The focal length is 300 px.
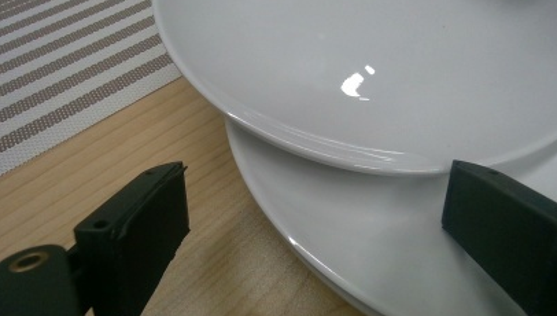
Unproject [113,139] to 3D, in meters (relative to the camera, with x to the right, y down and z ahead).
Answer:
(-0.082, -0.009, 0.149)

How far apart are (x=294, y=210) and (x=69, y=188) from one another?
112 millimetres

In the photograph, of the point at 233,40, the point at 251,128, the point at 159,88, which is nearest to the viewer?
the point at 251,128

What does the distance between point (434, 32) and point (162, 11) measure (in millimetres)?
129

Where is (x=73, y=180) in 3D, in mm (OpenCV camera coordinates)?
(-95, 10, 138)

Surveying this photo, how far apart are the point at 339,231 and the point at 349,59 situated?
0.089m

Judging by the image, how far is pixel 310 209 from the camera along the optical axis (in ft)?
0.285

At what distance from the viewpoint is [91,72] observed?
179 mm

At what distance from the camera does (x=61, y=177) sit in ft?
0.459

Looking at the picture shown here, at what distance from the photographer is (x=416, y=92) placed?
12.6 centimetres

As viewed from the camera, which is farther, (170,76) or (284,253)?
(170,76)

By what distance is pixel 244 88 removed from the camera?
0.111 metres

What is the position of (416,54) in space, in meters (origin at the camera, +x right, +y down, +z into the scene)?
(0.066, -0.050, 0.141)

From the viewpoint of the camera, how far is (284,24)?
14.5cm

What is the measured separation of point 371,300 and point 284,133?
0.165 ft

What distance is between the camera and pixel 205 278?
0.109 meters

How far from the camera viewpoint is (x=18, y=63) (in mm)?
190

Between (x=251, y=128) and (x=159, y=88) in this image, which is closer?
(x=251, y=128)

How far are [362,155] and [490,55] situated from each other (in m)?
0.097

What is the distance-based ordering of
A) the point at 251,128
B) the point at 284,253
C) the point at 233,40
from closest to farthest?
the point at 251,128
the point at 284,253
the point at 233,40

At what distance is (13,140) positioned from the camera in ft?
0.509

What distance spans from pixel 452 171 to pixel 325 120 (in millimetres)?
46

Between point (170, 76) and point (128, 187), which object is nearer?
point (128, 187)
